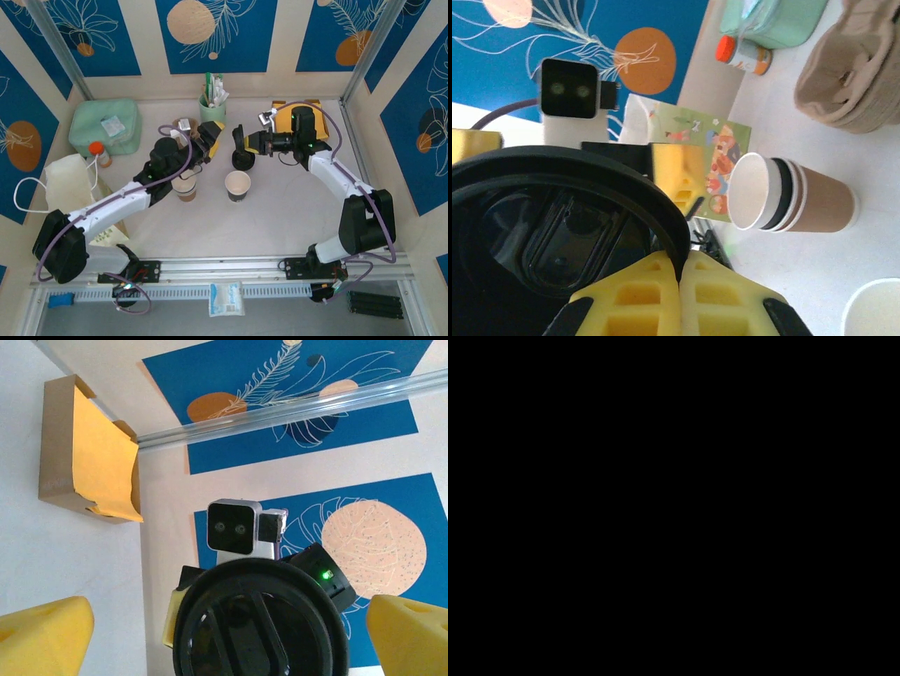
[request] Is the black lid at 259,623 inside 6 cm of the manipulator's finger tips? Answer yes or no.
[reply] Yes.
